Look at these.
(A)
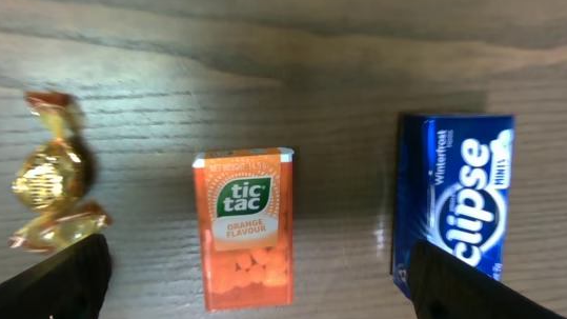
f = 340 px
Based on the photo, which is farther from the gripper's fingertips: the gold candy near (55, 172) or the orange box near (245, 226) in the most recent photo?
the gold candy
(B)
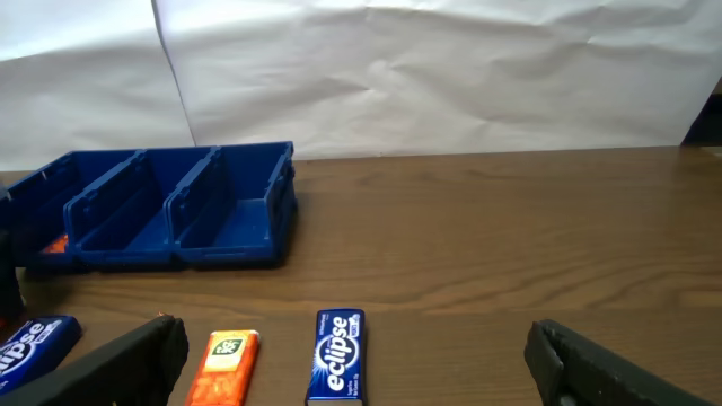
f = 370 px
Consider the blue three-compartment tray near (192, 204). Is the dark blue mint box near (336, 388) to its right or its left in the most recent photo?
right
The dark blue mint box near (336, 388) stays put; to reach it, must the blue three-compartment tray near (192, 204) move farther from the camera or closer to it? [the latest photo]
closer
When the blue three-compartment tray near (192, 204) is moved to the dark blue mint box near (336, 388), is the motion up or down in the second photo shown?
down
